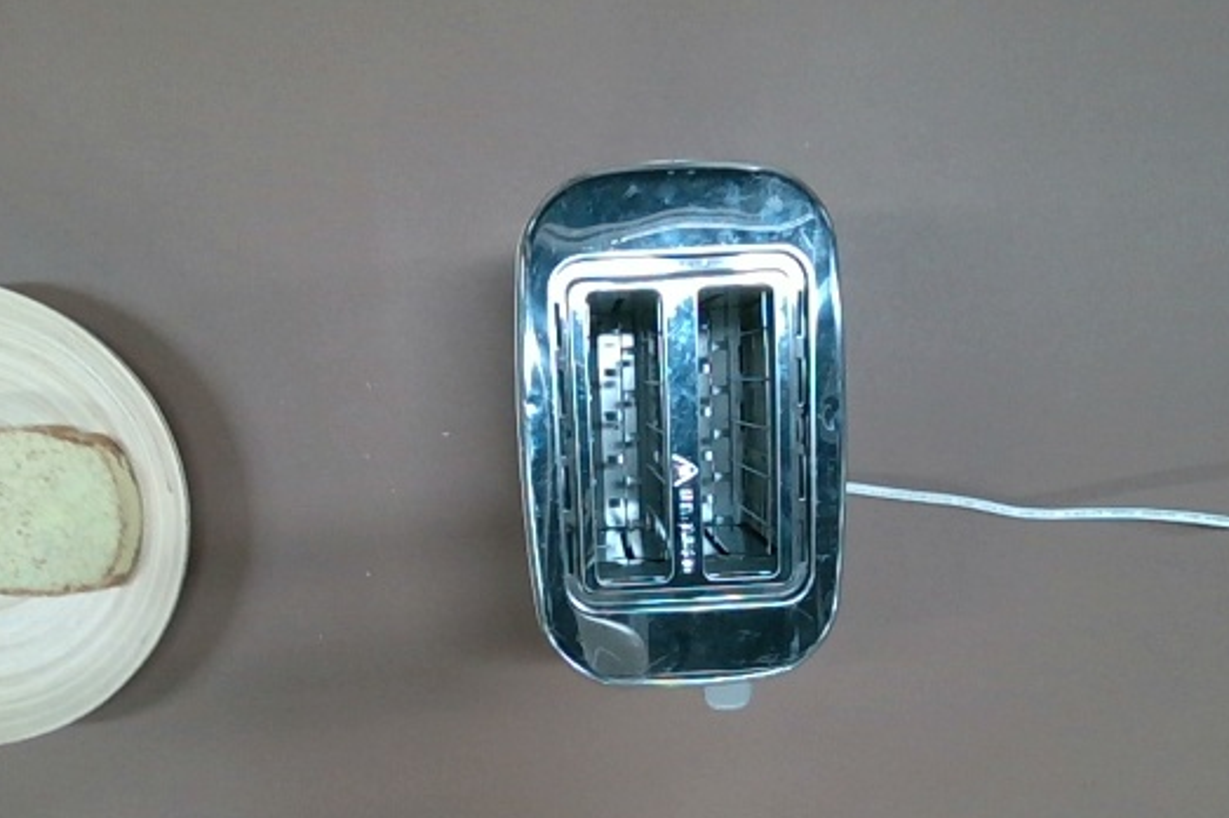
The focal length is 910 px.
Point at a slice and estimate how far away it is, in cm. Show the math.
Position in the image: (27, 511)
Edge pixels: (21, 429), (28, 593)
Span in the image = √((28 - 21)² + (593 - 429)²) = 164 px
True span ≈ 10.8 cm
Distance = focal length · true span / span in the image = 910 · 10.8 / 164 = 59.9 cm
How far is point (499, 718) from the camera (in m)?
0.640
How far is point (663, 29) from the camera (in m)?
0.572
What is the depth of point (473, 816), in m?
0.651
